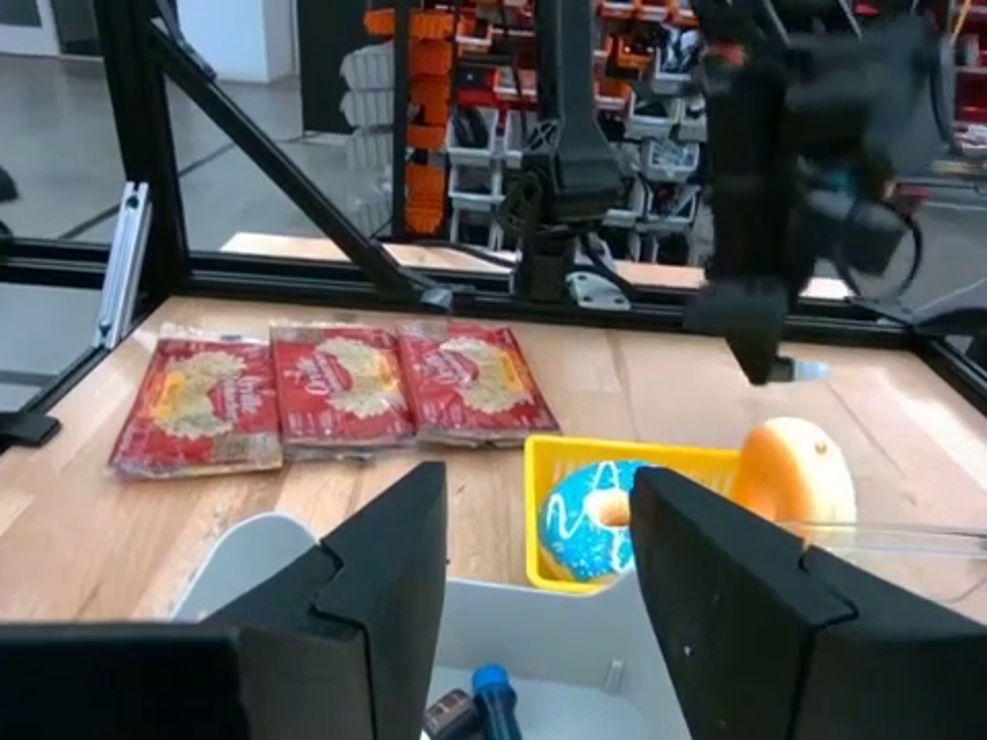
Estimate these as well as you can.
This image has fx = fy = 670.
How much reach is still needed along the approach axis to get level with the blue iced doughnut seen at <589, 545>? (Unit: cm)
16.3 cm
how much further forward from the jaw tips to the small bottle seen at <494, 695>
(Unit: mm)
118 mm
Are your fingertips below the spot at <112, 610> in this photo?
No
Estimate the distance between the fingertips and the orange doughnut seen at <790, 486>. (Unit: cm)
22.7 cm
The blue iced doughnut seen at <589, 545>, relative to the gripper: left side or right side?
Right
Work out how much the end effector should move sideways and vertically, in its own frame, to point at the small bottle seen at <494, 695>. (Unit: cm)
0.1 cm to the left, then 17.1 cm down
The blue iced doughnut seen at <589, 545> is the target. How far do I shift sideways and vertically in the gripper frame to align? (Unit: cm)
4.3 cm to the right, then 12.6 cm down
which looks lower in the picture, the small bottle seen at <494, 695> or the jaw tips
The small bottle seen at <494, 695>
